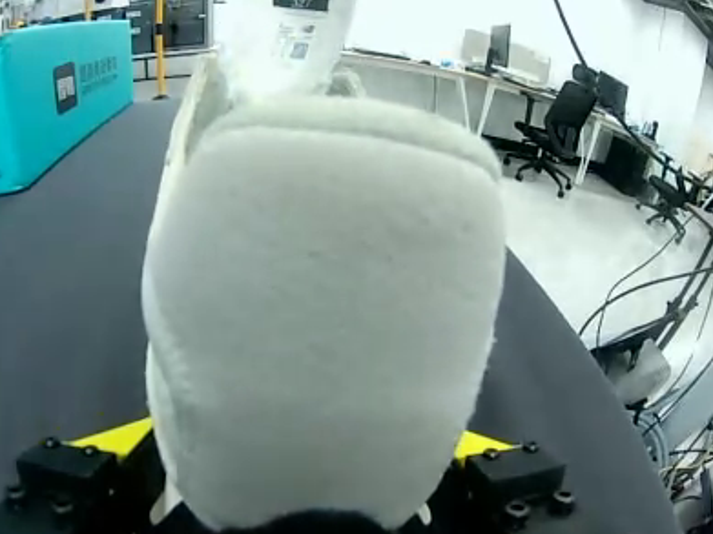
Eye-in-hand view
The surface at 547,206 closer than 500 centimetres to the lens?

Yep.

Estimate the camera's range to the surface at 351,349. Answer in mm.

50

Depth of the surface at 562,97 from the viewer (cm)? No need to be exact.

229

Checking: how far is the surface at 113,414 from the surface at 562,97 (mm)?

2997

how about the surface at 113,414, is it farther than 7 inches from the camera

Nope.

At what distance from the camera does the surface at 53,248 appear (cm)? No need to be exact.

19

